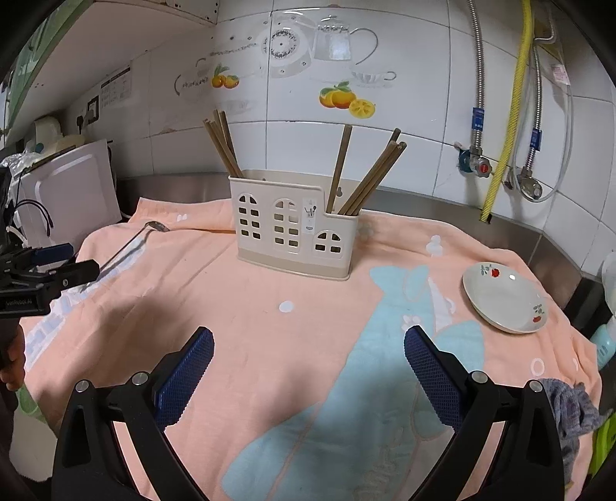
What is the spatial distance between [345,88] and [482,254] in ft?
1.299

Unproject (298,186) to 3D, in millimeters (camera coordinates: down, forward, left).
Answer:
(-96, 290, 11)

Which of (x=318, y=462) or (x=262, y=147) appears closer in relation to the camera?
(x=318, y=462)

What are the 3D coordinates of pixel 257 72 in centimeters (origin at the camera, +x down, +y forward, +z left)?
(-35.4, 33.2, 9.3)

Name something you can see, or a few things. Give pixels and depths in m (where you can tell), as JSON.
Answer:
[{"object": "grey rag", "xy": [570, 412]}, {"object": "small white dish", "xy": [504, 303], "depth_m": 0.300}, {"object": "yellow hose", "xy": [515, 111]}]

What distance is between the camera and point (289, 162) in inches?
16.82

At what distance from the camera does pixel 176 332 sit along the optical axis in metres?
0.256

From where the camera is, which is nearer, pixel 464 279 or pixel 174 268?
pixel 464 279

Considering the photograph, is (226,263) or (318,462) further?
(226,263)

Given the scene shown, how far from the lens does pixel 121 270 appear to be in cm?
34.8

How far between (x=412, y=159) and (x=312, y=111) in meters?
0.199

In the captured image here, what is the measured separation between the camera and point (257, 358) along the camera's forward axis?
0.790ft

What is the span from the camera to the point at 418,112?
1.047 feet

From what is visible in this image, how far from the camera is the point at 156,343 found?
236 millimetres

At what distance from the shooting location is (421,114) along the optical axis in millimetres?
319

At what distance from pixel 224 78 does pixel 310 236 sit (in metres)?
0.369

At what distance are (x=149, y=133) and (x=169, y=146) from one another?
0.085 m

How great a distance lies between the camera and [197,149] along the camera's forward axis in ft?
1.453
